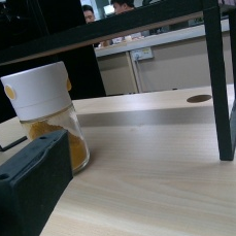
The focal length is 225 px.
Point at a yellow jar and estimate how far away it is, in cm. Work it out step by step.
Pixel: (46, 113)
Edge pixels: (25, 129), (76, 114)
Span in the image = √((76 − 25)² + (129 − 114)²) = 53 px
Actual span ≈ 6.4 cm
Depth = focal length × actual span ÷ span in the image = 225 × 6.4 ÷ 53 = 27.2 cm
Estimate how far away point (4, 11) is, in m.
1.24
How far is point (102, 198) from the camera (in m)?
0.24
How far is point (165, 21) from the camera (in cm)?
21.5
